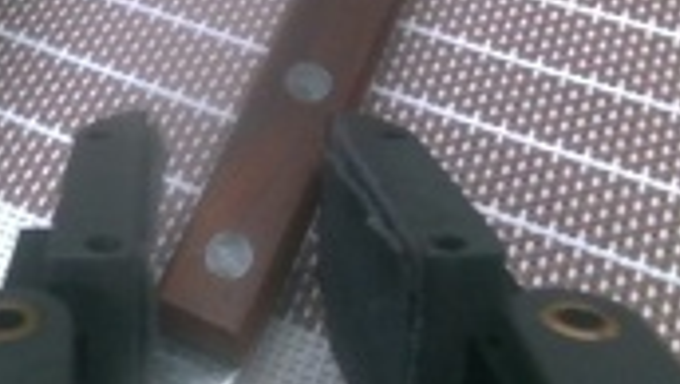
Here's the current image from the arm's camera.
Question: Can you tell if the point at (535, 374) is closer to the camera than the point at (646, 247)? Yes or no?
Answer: yes

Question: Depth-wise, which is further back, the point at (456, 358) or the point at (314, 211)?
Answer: That's the point at (314, 211).

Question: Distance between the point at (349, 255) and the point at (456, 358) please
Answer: About 0.6 inches apart.

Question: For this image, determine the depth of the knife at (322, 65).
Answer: Close to 4.0 inches.

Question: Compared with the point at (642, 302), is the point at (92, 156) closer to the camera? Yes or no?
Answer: yes

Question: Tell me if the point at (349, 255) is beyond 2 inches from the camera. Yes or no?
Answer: yes

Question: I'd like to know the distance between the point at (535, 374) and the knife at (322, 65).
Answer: Roughly 1.9 inches.

